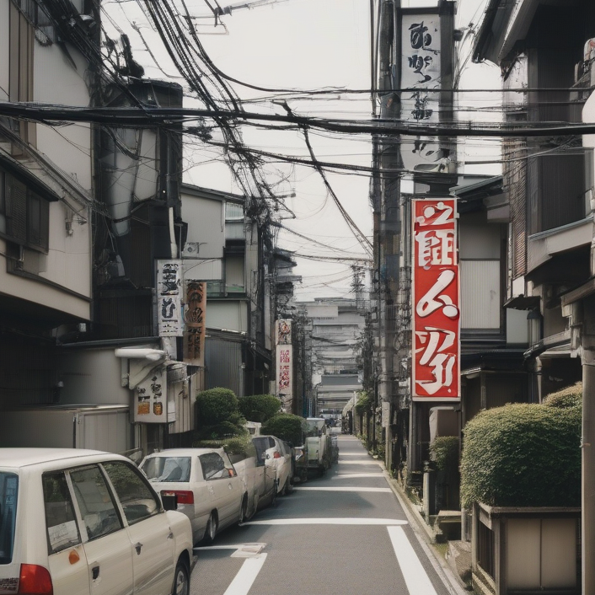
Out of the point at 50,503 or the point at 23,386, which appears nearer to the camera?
the point at 50,503

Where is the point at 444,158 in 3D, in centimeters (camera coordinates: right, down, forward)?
(300, -283, 1633)

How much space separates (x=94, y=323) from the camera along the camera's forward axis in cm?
2473

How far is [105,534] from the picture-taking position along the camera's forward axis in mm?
6336

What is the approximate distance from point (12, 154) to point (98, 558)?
39.1 ft

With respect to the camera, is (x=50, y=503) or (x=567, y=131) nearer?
(x=50, y=503)

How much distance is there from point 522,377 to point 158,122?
10.7 metres

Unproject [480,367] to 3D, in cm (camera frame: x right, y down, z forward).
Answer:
(375, 144, 1612)

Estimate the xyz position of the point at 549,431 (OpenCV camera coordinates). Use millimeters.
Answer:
(2637, 1393, 8159)

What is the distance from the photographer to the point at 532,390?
15.9 metres

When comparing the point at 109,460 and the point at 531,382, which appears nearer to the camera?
the point at 109,460

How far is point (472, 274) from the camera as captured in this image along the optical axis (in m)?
20.7

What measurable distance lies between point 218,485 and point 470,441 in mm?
6361

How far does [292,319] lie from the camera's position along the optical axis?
55098mm

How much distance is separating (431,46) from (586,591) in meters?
12.8

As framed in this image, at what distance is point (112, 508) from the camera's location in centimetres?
669

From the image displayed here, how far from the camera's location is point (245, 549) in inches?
505

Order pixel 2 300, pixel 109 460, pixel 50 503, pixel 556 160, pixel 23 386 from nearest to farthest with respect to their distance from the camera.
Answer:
pixel 50 503 → pixel 109 460 → pixel 556 160 → pixel 2 300 → pixel 23 386

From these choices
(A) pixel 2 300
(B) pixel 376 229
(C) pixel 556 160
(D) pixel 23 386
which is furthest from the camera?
(B) pixel 376 229

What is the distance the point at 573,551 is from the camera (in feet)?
25.6

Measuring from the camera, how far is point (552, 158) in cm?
1206

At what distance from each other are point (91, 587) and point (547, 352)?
9.87 meters

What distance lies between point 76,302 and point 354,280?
116ft
